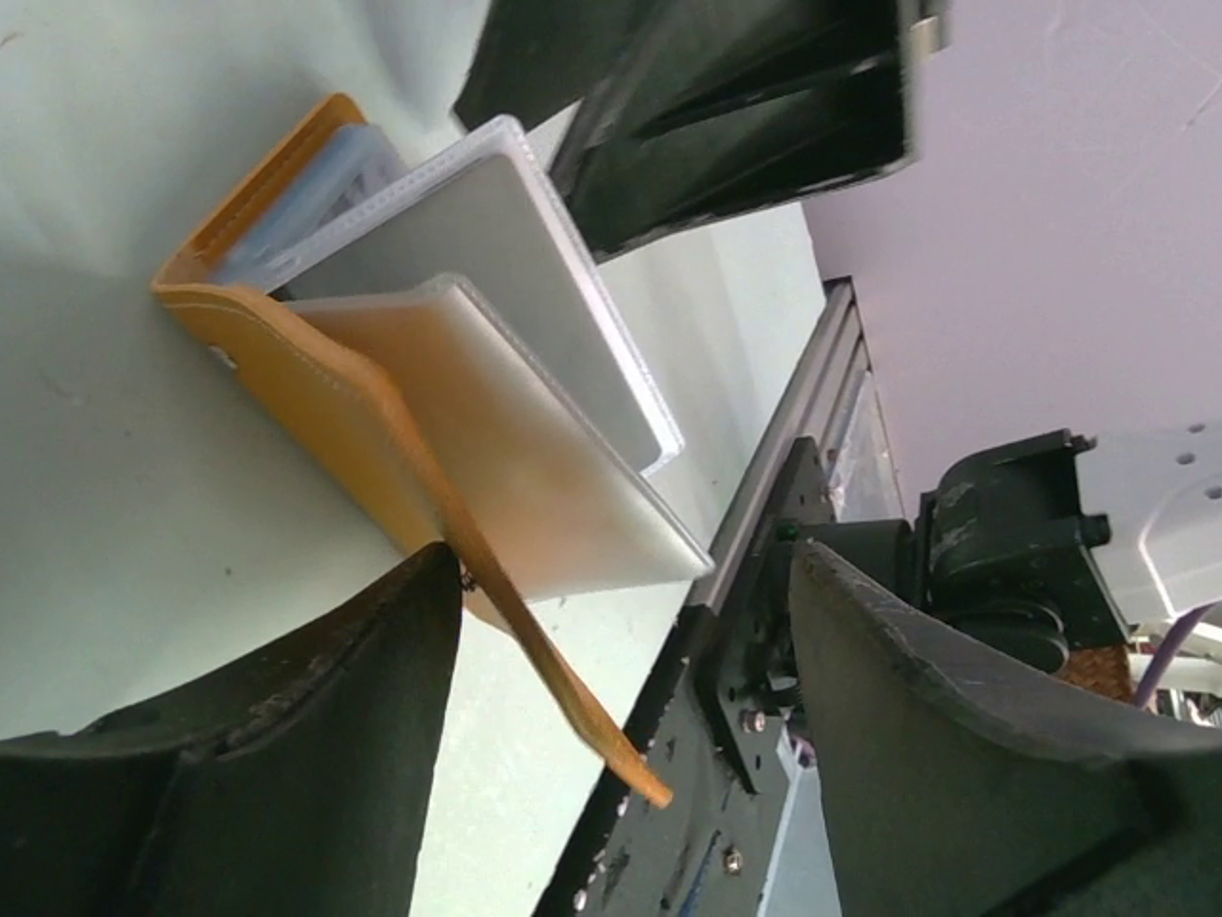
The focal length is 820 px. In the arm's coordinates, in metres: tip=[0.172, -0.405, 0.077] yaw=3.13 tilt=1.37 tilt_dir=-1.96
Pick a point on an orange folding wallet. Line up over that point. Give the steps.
Orange folding wallet: pixel (249, 319)
Going straight down, the gripper lands at: (590, 562)
Offset right in the picture ≈ -0.053 m
Offset up in the picture ≈ 0.035 m
Picture right, in the arm's axes = (cos(yaw), sin(yaw)) = (cos(3.13), sin(3.13)) = (-1.000, 0.012)
Picture up, in the arm's axes = (-sin(yaw), cos(yaw)) = (-0.012, -1.000)
Move = offset right · picture right + offset up · picture up = -0.053 · (-1.000, 0.012) + 0.035 · (-0.012, -1.000) = (0.053, -0.036) m
New position = tip + move = (0.172, -0.405) + (0.053, -0.036) = (0.225, -0.441) m
Distance to move = √(0.053² + (-0.036)²) = 0.064 m
Lined up already (within 0.02 m)? 0.064 ≥ 0.02, so no
